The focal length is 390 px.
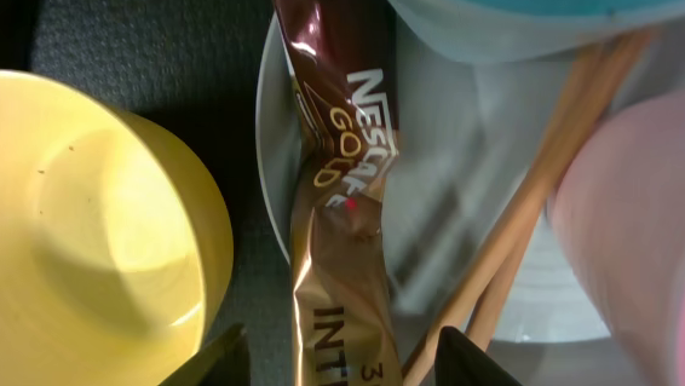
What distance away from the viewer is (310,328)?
0.345 ft

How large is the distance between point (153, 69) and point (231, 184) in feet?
0.18

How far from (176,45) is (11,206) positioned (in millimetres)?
100

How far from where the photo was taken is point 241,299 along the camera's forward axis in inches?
6.36

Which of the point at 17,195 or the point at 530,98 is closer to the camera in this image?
the point at 530,98

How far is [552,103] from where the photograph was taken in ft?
0.42

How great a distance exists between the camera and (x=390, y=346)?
0.11 metres

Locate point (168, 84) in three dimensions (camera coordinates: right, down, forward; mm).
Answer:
(-67, -42, 152)

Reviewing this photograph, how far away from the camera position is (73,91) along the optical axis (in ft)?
0.35

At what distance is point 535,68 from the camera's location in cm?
12.6

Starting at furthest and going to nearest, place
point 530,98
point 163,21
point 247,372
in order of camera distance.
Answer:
point 163,21
point 530,98
point 247,372

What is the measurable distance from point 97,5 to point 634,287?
190 mm

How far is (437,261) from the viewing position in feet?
0.46

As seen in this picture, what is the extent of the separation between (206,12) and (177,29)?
0.044 feet

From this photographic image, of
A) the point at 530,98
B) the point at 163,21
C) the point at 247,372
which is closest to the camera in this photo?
the point at 247,372

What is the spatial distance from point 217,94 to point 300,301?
0.09 m

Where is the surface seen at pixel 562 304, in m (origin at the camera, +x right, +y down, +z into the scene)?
(0.076, 0.039, 0.136)

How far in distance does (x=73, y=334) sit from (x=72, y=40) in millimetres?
120

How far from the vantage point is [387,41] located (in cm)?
11.3

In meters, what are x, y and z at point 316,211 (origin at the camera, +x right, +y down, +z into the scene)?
(-0.007, 0.005, 0.111)

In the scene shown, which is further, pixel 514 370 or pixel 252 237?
pixel 252 237

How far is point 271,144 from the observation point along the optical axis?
12.8cm

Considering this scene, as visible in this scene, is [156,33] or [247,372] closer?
[247,372]
